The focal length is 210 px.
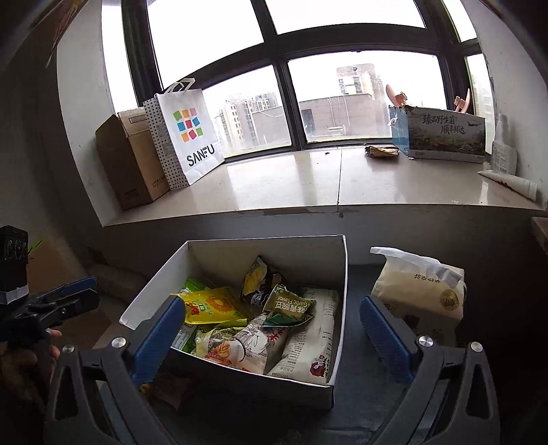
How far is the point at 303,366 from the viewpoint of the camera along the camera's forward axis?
0.190 meters

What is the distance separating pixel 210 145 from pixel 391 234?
0.848 meters

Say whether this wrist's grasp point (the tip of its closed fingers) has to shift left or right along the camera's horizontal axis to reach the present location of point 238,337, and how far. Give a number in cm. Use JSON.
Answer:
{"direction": "left", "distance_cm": 3.8}

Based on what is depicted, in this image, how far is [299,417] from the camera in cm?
18.7

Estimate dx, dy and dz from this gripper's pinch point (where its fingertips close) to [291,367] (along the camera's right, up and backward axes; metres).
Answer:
(0.021, -0.102, -0.062)

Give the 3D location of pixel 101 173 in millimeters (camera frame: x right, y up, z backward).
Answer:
(-736, 279, -672)

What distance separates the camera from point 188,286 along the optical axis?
0.361 meters

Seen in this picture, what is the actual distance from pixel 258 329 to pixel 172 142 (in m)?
0.723

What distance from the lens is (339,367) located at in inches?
9.20

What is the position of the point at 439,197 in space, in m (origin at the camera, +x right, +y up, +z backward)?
(0.307, 0.072, -0.287)

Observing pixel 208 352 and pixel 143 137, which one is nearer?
pixel 208 352

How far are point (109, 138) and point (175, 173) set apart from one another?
1.103 ft

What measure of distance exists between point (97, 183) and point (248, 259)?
81.5 centimetres

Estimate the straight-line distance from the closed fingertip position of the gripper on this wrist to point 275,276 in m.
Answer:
0.204

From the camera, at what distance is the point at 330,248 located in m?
0.297

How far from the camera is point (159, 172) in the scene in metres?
0.731

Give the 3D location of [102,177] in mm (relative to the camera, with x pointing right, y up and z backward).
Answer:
(-733, 259, -682)

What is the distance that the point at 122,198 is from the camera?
74.9 cm

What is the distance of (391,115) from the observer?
572mm

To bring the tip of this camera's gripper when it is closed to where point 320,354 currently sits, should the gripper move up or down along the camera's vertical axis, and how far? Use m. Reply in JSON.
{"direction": "down", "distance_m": 0.093}

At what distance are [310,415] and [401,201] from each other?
1.146 feet

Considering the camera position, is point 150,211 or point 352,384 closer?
point 352,384

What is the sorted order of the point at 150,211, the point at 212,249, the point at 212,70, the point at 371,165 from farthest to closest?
the point at 212,70 > the point at 150,211 > the point at 371,165 > the point at 212,249

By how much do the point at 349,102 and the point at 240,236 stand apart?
2.300ft

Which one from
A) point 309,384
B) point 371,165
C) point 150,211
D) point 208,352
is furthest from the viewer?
point 150,211

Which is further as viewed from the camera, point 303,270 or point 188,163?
point 188,163

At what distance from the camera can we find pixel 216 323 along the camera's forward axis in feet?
0.973
